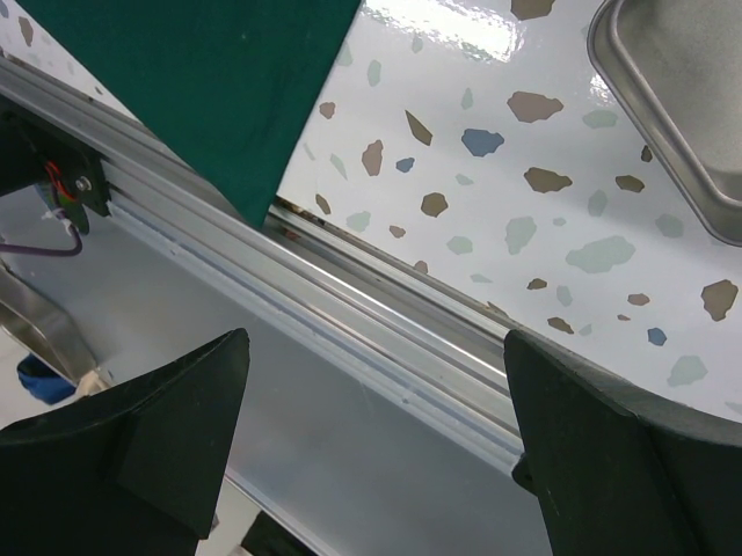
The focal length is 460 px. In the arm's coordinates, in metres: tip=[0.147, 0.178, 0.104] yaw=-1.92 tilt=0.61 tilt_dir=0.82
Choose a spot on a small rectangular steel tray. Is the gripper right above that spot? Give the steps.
Small rectangular steel tray: pixel (666, 55)
Going straight down, the gripper lands at: (490, 216)
Gap right in the picture ≈ 0.049 m
Gap up in the picture ≈ 0.075 m
Picture right, in the arm's axes = (cos(yaw), sin(yaw)) = (cos(-1.92), sin(-1.92)) = (-0.342, -0.940)
Picture up, in the arm's axes = (-sin(yaw), cos(yaw)) = (0.940, -0.342)
Move = gap right × picture right + gap up × picture up = 0.049 × (-0.342, -0.940) + 0.075 × (0.940, -0.342) = (0.054, -0.072) m
Target = tip + move = (0.147, 0.178) + (0.054, -0.072) = (0.201, 0.106) m
Length of the move = √(0.054² + (-0.072)²) = 0.090 m
Lined up (within 0.02 m)? 0.090 ≥ 0.02, so no
